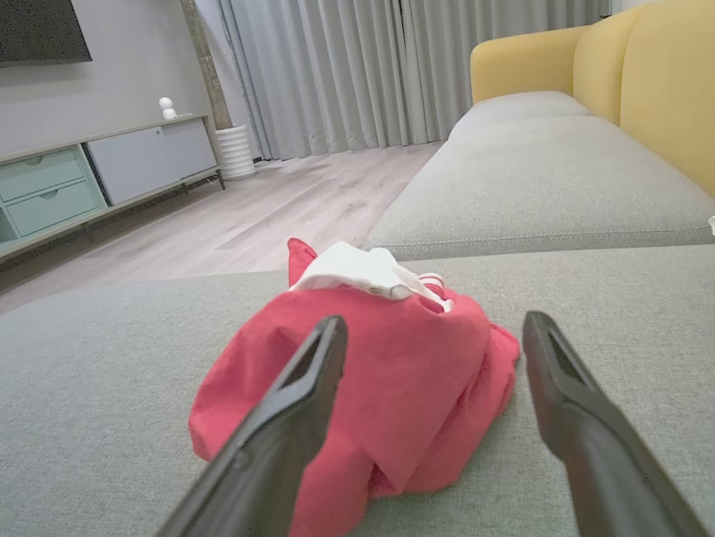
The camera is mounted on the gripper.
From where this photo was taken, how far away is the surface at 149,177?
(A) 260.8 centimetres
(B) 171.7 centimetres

(A) 260.8 centimetres

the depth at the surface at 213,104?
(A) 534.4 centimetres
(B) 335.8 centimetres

(B) 335.8 centimetres

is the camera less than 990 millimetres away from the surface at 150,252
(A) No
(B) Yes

(A) No

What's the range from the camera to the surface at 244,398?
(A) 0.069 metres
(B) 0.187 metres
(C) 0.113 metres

(B) 0.187 metres

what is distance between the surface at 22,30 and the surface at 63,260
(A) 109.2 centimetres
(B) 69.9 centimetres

(A) 109.2 centimetres

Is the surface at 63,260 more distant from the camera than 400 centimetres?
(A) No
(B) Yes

(A) No

